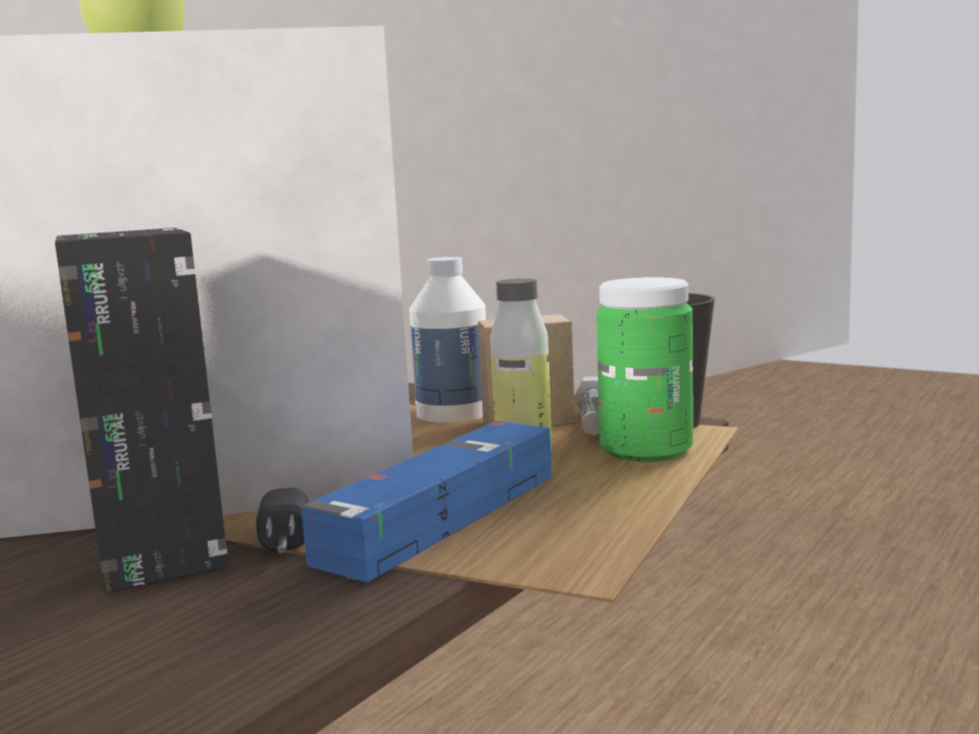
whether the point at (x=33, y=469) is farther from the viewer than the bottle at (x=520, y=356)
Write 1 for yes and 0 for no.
0
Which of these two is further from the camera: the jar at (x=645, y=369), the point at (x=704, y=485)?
The point at (x=704, y=485) is further away.
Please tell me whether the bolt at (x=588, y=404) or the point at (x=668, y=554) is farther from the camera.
The point at (x=668, y=554).
